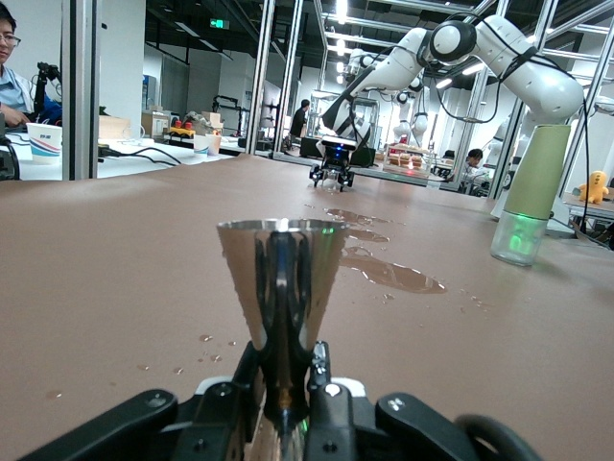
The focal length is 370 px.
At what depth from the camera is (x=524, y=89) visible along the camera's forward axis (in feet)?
3.138

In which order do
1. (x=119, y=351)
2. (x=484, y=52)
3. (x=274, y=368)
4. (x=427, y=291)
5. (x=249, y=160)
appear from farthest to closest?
(x=249, y=160) → (x=484, y=52) → (x=427, y=291) → (x=119, y=351) → (x=274, y=368)

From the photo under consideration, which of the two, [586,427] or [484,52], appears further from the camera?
[484,52]

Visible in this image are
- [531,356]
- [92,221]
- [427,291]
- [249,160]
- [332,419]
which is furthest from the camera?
[249,160]

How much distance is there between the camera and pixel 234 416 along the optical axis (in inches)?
4.07

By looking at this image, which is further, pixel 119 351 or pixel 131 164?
pixel 131 164

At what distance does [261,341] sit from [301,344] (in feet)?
0.043

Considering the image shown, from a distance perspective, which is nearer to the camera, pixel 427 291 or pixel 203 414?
pixel 203 414

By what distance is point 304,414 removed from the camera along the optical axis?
130 mm

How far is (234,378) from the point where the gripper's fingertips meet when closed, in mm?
40

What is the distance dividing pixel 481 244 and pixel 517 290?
0.863ft

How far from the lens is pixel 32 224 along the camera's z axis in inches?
17.08

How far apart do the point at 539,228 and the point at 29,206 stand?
766 mm

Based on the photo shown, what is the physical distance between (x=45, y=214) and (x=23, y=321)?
275mm

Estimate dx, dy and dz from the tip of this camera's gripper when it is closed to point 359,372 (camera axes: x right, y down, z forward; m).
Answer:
(0.046, 0.036, 0.101)

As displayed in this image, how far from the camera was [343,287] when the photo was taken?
41.2 cm

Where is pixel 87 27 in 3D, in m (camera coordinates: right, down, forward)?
(-0.330, -0.308, 0.548)

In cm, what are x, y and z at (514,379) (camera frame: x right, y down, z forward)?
(16.0, 11.3, 28.7)

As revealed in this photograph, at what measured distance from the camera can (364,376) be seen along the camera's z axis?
0.261 metres

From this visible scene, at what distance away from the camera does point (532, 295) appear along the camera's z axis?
1.616ft

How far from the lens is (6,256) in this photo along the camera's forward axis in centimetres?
34.3

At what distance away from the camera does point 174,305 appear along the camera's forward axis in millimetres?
309

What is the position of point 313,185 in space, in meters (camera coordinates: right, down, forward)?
(0.010, -0.151, 1.157)

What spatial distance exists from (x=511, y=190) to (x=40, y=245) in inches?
27.13

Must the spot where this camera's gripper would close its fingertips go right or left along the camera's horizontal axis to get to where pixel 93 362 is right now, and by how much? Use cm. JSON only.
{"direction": "left", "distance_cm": 12.3}

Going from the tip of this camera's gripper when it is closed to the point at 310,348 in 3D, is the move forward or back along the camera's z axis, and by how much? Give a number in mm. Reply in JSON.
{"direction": "back", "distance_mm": 40}

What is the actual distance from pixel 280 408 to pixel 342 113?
1.178 metres
